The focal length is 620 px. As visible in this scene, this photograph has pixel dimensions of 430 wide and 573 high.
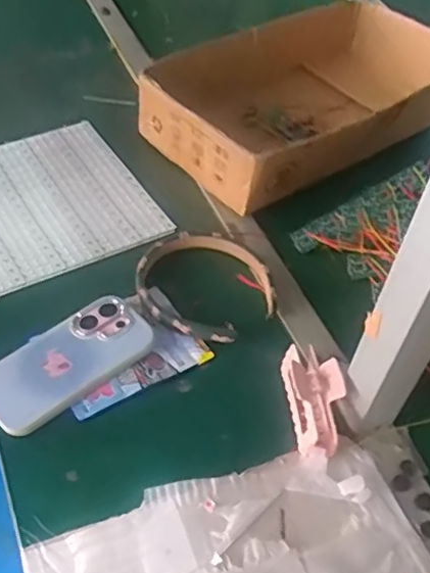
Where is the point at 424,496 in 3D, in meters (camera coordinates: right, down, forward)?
(0.177, 0.178, 0.504)

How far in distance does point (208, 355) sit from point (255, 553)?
0.200m

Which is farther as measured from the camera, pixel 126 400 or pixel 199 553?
pixel 126 400

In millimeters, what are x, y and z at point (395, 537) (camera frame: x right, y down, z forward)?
(147, 203, 476)

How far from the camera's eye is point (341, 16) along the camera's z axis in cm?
99.9

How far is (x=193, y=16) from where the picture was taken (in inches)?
65.31

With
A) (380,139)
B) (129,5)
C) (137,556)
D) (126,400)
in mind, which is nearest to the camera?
(137,556)

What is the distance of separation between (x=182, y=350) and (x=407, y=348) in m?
0.220

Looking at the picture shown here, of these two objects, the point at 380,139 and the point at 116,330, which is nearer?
the point at 116,330

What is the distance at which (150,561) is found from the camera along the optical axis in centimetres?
44.6

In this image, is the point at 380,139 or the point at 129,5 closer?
the point at 380,139

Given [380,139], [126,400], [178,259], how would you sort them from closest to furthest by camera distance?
1. [126,400]
2. [178,259]
3. [380,139]

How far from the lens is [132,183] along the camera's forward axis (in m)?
0.792

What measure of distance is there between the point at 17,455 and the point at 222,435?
182 millimetres

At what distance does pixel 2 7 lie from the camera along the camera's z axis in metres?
1.114

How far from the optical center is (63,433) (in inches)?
21.00

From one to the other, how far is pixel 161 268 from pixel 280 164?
17.7cm

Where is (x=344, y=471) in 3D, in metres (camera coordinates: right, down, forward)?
(0.110, 0.158, 0.510)

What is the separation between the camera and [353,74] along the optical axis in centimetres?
103.8

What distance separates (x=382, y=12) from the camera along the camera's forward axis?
1.013m

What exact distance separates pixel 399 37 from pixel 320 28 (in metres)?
0.137

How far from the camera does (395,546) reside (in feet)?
1.553

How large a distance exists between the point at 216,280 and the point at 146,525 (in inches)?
11.41
